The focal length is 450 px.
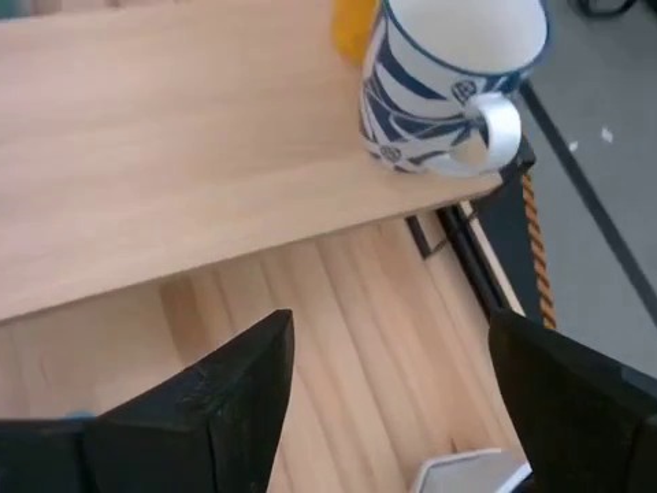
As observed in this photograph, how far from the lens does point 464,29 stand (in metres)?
0.236

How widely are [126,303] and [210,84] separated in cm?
20.4

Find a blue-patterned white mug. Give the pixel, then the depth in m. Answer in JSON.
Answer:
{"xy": [448, 76], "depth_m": 0.200}

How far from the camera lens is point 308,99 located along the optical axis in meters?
0.312

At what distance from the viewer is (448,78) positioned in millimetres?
201

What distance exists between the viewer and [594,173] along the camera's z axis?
154.0cm

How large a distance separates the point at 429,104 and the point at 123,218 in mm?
184

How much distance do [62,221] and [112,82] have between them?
9.9 centimetres

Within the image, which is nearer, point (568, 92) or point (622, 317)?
point (622, 317)

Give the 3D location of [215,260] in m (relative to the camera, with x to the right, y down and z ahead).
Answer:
(-0.065, 0.008, 0.263)

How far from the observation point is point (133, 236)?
0.262m

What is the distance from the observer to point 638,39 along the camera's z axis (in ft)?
6.068

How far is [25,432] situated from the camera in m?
0.035

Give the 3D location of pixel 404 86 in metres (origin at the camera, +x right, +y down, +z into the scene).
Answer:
(0.038, -0.079, 0.219)

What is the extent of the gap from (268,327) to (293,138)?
0.225 m

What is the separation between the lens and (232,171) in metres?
0.284

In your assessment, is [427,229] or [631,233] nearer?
[427,229]

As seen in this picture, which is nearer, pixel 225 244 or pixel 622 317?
pixel 225 244
